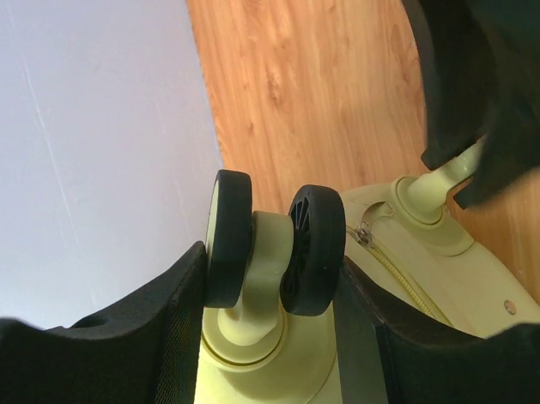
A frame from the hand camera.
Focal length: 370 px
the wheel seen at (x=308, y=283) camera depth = 13.3 centimetres
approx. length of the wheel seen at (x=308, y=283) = 4.9 centimetres
